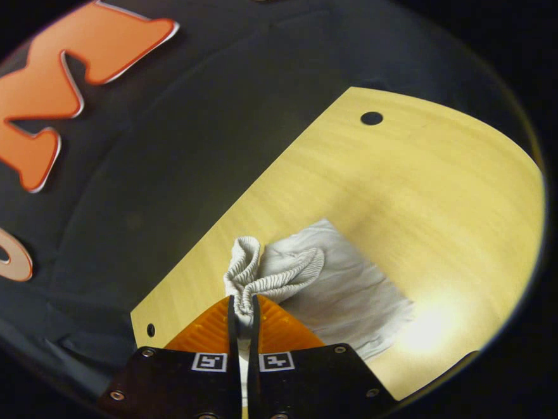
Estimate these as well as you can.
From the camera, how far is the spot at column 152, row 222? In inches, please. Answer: about 13.3 in
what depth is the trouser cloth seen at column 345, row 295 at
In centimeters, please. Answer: about 22.5 cm
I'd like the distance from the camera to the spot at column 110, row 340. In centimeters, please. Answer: about 35.2 cm
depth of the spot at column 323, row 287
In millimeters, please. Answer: about 236 mm
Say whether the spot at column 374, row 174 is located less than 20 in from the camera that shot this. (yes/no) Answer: yes
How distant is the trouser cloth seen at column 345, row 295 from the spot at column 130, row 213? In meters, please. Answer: about 0.386 m
